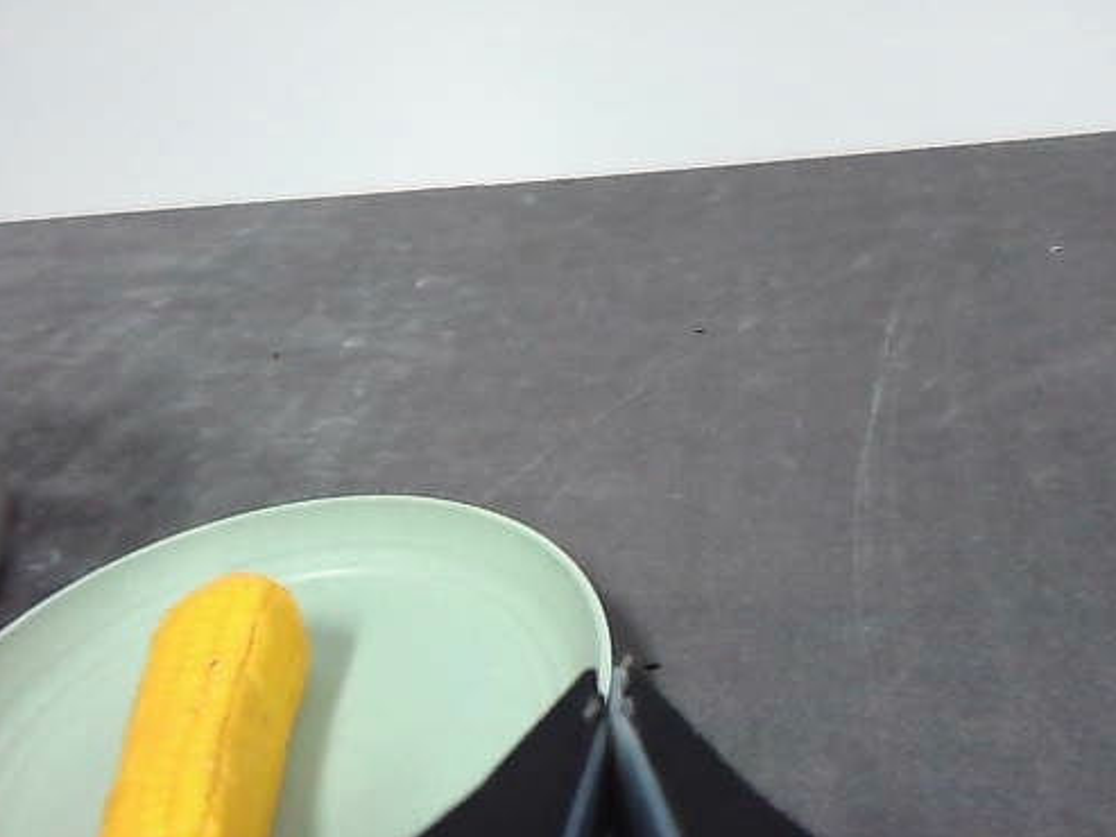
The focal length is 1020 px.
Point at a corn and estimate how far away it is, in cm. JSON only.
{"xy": [202, 754], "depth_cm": 24.9}
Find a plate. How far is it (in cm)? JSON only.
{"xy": [453, 623], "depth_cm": 33.3}
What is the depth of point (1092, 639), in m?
0.304
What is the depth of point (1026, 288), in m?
0.516
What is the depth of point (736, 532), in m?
0.370
